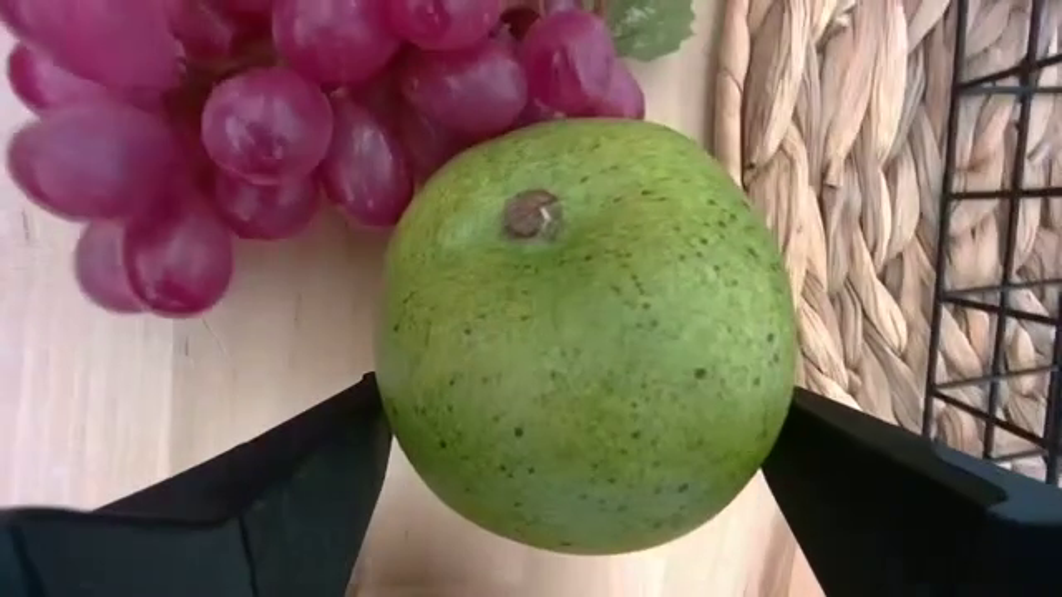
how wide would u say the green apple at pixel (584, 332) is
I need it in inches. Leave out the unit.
2.4
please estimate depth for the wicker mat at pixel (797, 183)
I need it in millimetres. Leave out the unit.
139
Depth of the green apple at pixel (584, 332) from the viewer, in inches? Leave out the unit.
2.8
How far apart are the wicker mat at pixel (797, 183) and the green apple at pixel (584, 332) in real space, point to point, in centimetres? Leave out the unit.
9.9
